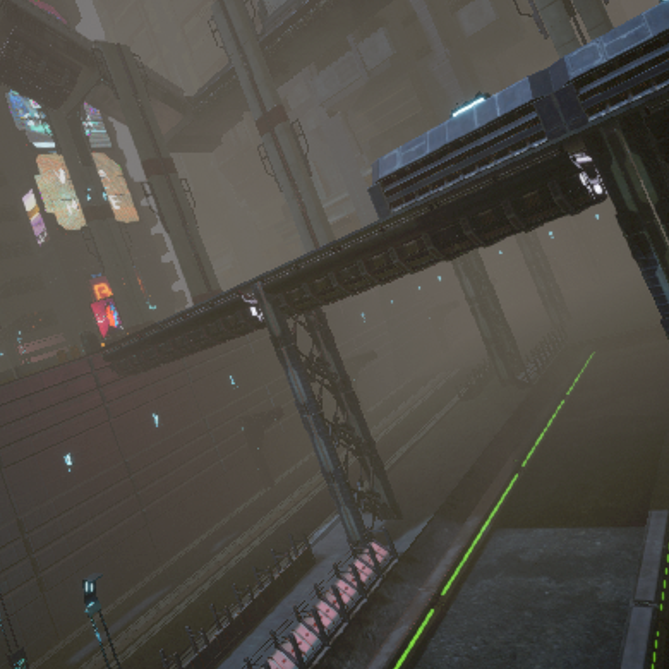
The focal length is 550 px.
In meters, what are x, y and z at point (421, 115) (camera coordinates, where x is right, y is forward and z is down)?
(6.56, 41.99, -17.20)

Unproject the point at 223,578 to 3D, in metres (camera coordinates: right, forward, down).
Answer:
(-5.26, 26.21, 11.03)

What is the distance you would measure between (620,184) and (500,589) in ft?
45.9

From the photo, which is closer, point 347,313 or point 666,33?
point 666,33

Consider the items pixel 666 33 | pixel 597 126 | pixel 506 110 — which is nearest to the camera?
pixel 666 33

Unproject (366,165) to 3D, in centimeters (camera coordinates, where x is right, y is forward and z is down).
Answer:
(241, 4407, -1400)

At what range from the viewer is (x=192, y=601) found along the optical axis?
82.4 feet

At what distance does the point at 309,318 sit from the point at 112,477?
1412 cm

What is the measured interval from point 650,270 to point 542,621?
11.0 metres

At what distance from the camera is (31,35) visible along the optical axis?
97.4 ft

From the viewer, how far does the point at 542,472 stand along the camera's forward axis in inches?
1110

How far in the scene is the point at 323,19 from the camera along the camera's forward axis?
3177 centimetres

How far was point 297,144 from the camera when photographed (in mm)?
32108

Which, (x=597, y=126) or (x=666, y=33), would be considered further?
(x=597, y=126)

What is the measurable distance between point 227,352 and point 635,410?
24.1m

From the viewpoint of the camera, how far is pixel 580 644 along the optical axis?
1719 centimetres

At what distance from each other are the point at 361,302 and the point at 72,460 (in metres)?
30.0

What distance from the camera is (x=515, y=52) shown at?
50.2 metres

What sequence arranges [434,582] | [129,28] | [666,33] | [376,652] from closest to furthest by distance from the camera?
[666,33] → [376,652] → [434,582] → [129,28]

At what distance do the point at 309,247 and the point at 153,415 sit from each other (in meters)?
13.7

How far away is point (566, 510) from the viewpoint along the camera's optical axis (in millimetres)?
24207

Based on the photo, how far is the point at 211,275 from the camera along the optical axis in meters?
33.8

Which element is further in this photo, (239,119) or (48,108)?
(239,119)
